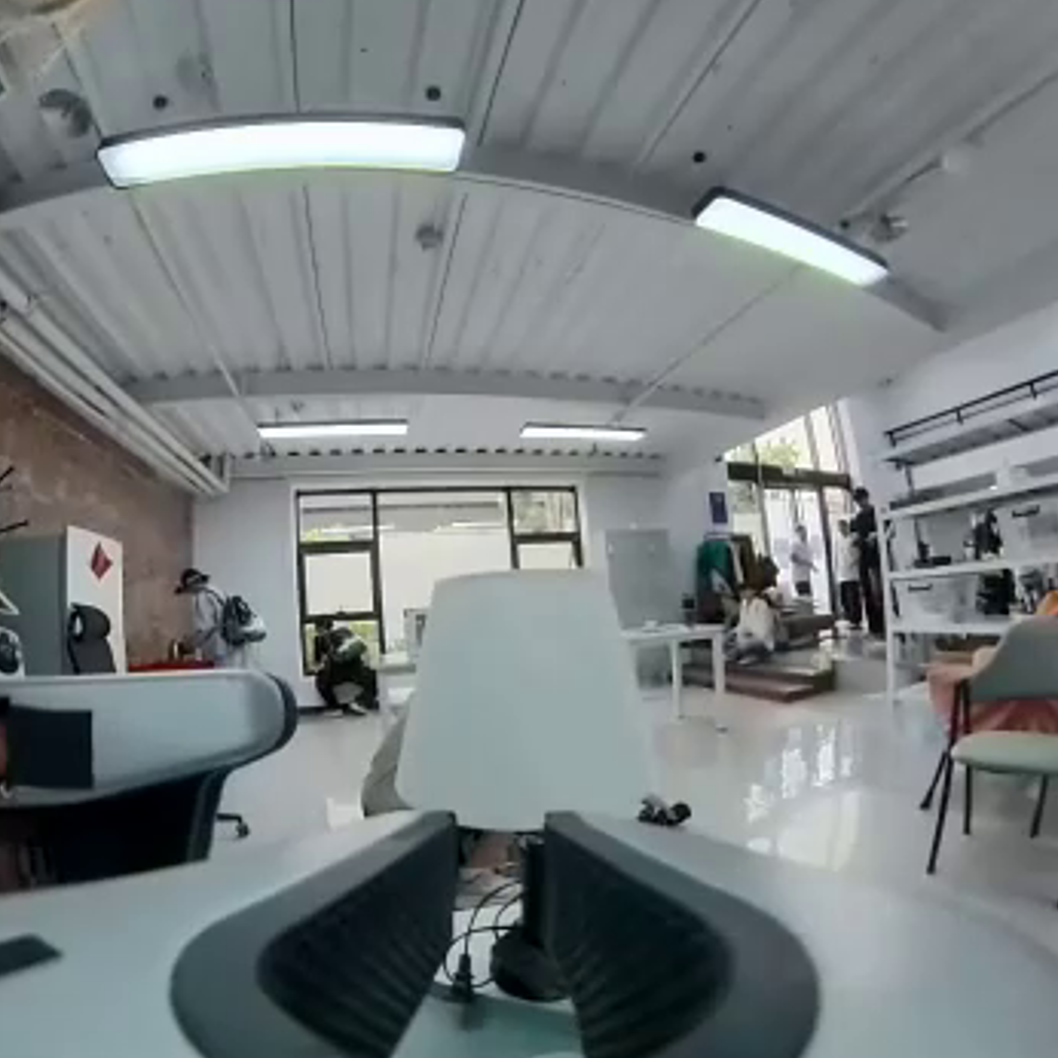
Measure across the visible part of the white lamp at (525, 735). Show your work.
True size ≈ 17.0 cm
Edge pixels: (525, 573), (525, 830)
Apparent size = 830 - 573 = 257 px
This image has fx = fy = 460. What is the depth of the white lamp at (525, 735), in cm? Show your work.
Distance from the camera = focal length × true size / apparent size = 460 × 17.0 / 257 = 30.4 cm
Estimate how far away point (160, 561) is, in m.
3.889
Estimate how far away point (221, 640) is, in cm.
342.4
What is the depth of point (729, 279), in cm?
237.9
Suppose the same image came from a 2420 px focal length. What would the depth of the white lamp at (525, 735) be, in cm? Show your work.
Distance from the camera = focal length × true size / apparent size = 2420 × 17.0 / 257 = 160.1 cm
